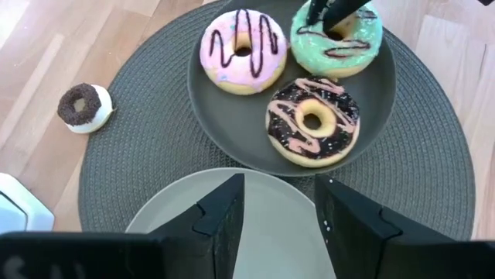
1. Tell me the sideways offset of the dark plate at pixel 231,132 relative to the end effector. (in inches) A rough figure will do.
1 inch left.
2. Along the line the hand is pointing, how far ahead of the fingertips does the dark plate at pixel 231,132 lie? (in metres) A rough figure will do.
0.13 metres.
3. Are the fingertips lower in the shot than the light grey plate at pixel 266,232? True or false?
False.
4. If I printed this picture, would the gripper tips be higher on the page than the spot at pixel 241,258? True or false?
True.
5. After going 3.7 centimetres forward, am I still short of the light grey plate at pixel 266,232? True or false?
True.
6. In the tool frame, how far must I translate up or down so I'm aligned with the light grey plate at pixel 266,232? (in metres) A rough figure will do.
Move the gripper 0.09 metres down.
